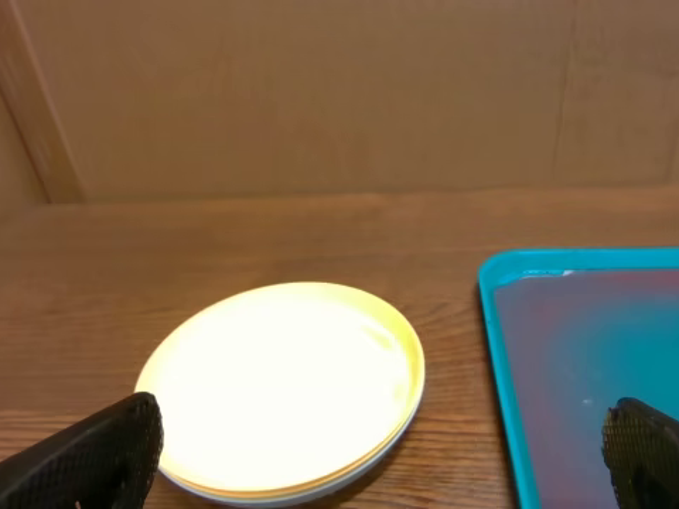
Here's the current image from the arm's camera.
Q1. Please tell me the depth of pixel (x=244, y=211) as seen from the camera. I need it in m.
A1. 0.610 m.

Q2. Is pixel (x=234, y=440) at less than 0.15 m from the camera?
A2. Nope.

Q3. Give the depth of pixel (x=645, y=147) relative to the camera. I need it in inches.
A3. 21.5 in.

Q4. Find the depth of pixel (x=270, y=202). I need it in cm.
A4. 62.5 cm.

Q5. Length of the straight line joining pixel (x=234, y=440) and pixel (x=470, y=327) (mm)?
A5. 192 mm.

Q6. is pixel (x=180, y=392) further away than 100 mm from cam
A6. Yep.

